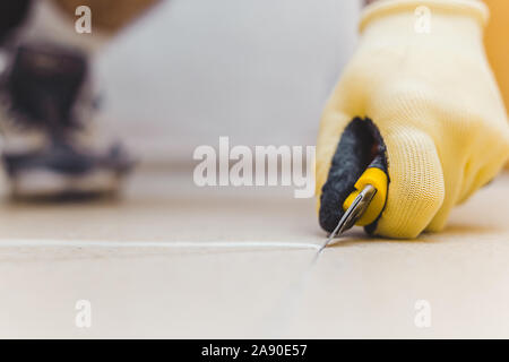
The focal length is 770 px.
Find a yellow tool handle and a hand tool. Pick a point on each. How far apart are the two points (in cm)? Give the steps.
Yellow tool handle: at (378, 198), depth ≈ 40.7 cm
Hand tool: at (362, 201), depth ≈ 39.7 cm
Offset in the image plane ≈ 1.0 cm
Depth offset = 40.7 - 39.7 = 1.0 cm
Straight-line distance = sqrt(offset in the image plane^2 + depth offset^2) = sqrt(1.0^2 + 1.0^2) = 1.4 cm
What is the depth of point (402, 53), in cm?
45.0
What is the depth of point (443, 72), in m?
0.439
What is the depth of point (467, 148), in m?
0.432
